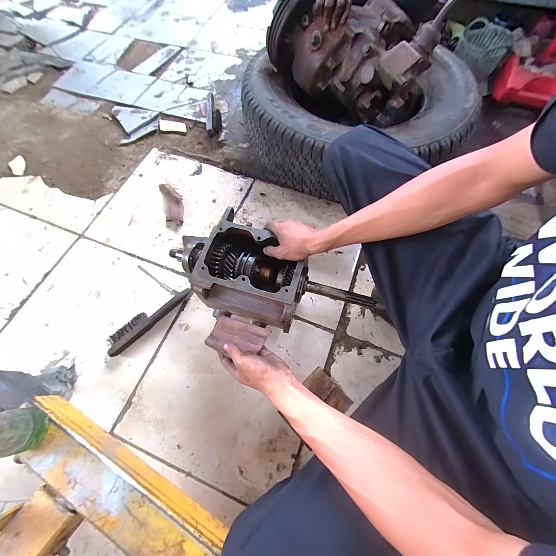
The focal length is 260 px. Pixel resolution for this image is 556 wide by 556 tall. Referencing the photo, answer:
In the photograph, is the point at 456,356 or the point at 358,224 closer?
the point at 456,356

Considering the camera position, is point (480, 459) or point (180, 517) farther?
point (180, 517)

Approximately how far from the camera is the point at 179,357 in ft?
2.08

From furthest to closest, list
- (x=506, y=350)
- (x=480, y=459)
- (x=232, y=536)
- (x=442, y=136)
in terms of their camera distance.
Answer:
(x=442, y=136) > (x=232, y=536) > (x=480, y=459) > (x=506, y=350)

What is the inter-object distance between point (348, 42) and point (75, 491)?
108.1 centimetres

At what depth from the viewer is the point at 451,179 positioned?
326 mm

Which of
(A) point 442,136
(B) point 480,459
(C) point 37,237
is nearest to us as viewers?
(B) point 480,459

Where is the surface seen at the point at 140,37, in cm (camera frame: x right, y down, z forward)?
(-64.3, -112.0, 119.2)

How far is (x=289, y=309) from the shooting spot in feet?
1.55

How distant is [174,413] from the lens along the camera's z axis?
0.58 meters

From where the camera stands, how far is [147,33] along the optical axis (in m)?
1.20

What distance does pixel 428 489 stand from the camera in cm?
25.1

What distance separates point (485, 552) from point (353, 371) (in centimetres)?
42.9

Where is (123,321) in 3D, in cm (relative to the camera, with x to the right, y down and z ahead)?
(-40.4, 11.3, 66.7)

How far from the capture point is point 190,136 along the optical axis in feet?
3.11

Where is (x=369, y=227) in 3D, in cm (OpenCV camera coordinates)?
(14.5, -8.0, 40.3)

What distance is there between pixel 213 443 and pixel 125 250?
22.74 inches

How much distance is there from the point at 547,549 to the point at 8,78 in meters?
1.90

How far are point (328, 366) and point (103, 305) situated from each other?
61.1 cm

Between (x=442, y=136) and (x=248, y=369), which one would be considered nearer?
(x=248, y=369)

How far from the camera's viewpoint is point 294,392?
374 millimetres

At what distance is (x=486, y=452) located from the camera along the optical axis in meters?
0.29

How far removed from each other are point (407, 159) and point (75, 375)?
82.4cm
